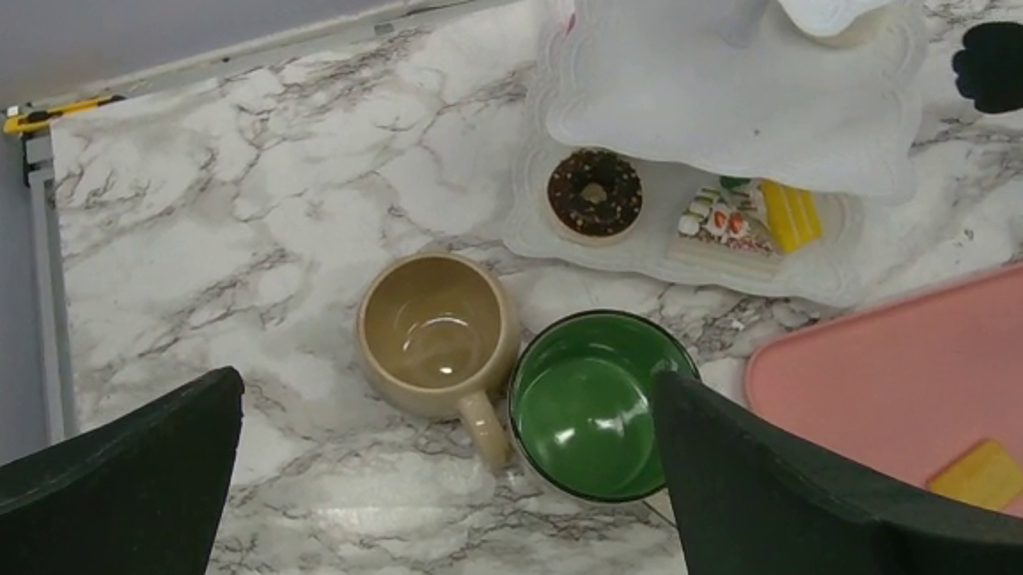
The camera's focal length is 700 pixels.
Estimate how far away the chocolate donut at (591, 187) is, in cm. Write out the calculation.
Actual size ≈ 6.5 cm
Edge pixels: (564, 161), (629, 227)
Size in the image = √((629 − 564)² + (227 − 161)²) = 93 px
Depth = focal length × actual size / size in the image = 700 × 6.5 / 93 = 48.9 cm
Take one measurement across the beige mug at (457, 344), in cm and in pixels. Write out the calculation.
Actual size ≈ 9.0 cm
Edge pixels: (412, 413), (498, 282)
Size in the image = √((498 − 412)² + (413 − 282)²) = 157 px
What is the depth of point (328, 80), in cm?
55.3
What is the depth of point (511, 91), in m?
0.544
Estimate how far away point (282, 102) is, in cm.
54.7
